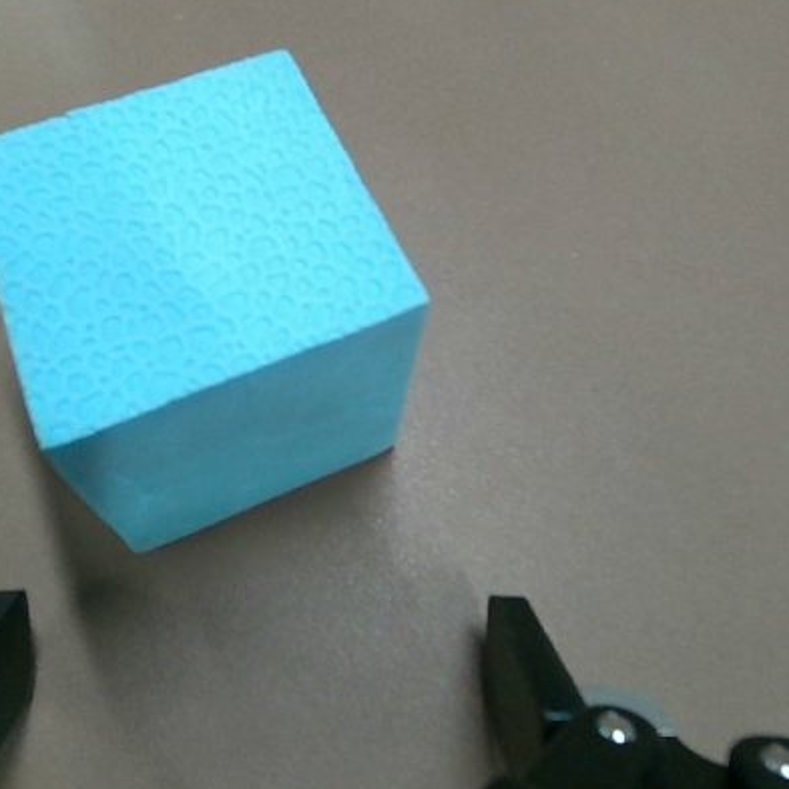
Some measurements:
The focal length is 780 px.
Own-frame vertical gripper shift toward the block seen at (211, 292): Up.
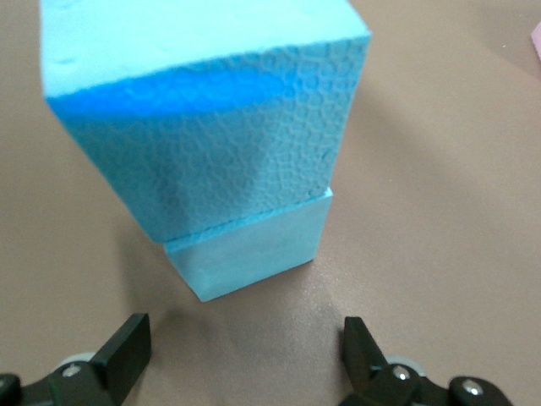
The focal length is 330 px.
Own-frame vertical gripper shift toward the block seen at (222, 260): Up.
